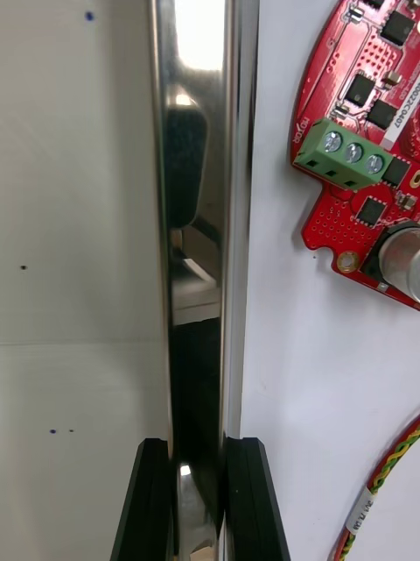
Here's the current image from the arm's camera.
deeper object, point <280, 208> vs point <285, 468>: Point <285, 468>
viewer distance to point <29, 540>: 0.137m
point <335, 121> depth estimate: 0.089m
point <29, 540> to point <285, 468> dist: 0.107m
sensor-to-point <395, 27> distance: 0.082m
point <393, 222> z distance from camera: 0.101m
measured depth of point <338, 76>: 0.085m
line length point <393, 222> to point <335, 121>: 0.035m
